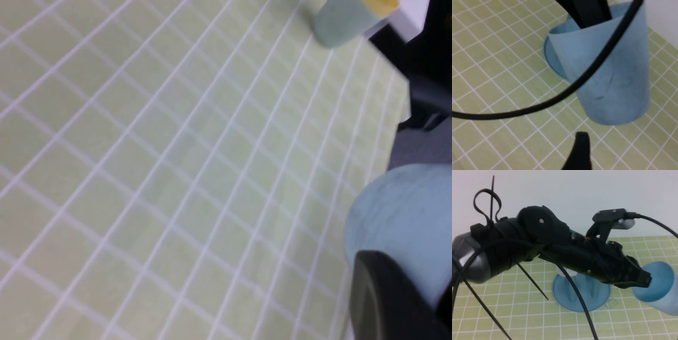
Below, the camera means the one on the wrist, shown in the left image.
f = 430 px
Range to the surface at column 287, row 155?
About 46.5 centimeters.
What's the depth to the surface at column 49, row 218?
Looks like 30.1 centimeters.
Where along the depth axis is the surface at column 73, row 140, counting from the camera?
Roughly 33.5 centimeters.
If I'm looking through this camera, how far away is the surface at column 47, row 308?
The depth is 27.8 centimeters.
